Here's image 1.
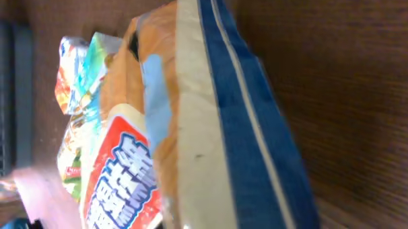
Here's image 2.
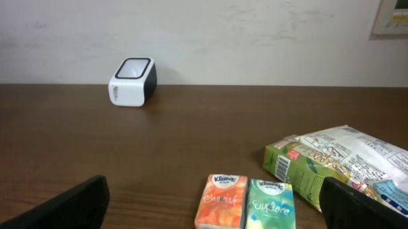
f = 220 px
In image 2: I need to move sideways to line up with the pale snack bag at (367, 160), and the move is 198mm to the right.
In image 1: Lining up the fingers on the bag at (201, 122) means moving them 3mm to the left and 41mm up.
